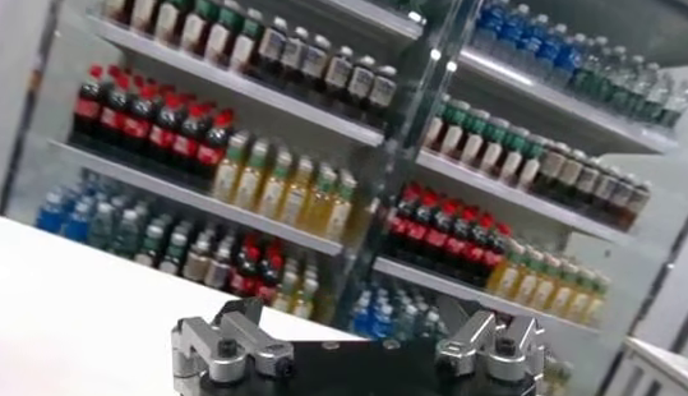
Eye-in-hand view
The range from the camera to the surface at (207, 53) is 119.4 centimetres.
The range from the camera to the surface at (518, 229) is 176.4 centimetres.
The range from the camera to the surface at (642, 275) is 143.9 centimetres.
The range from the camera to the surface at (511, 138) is 139.6 centimetres.
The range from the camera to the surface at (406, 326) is 138.5 centimetres.
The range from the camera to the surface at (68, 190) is 124.2 centimetres.
